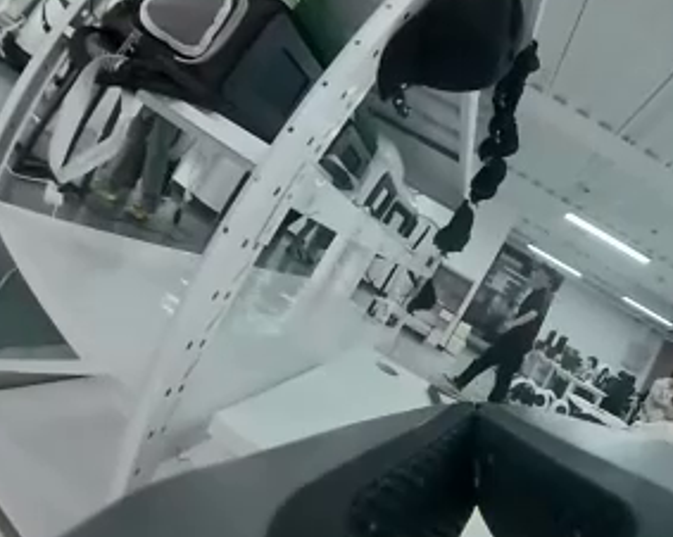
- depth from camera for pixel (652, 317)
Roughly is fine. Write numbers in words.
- Three hundred seventy-five centimetres
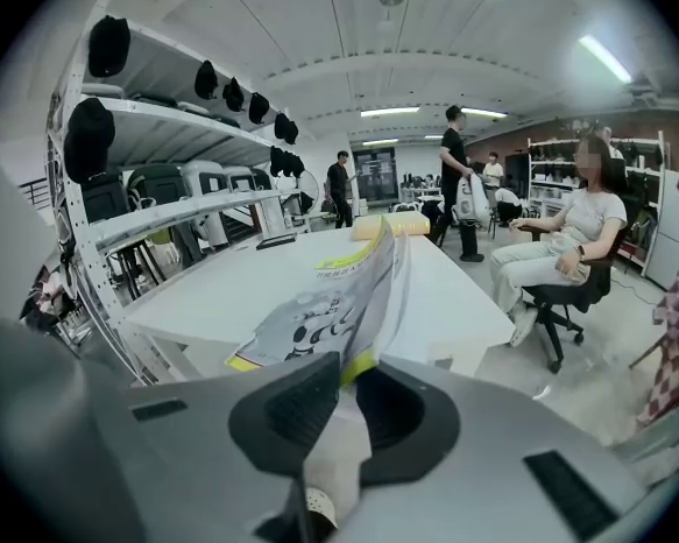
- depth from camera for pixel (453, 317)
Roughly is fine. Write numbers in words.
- Eighteen centimetres
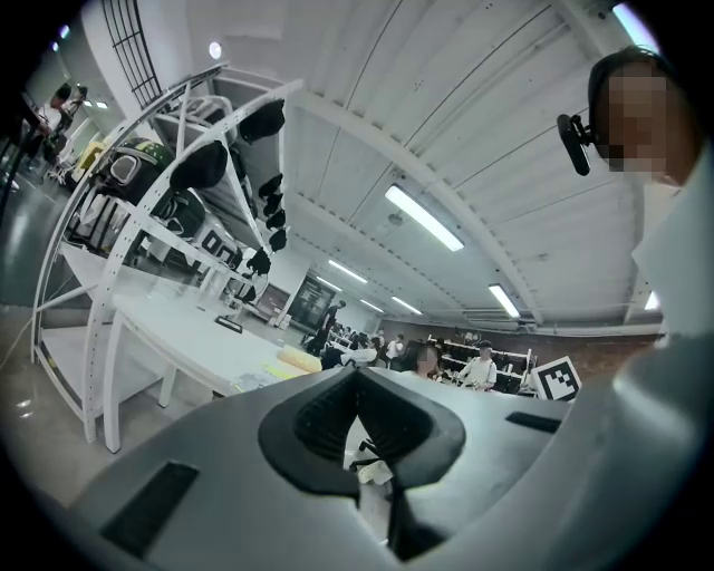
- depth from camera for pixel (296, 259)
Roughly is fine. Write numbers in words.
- Five hundred fourteen centimetres
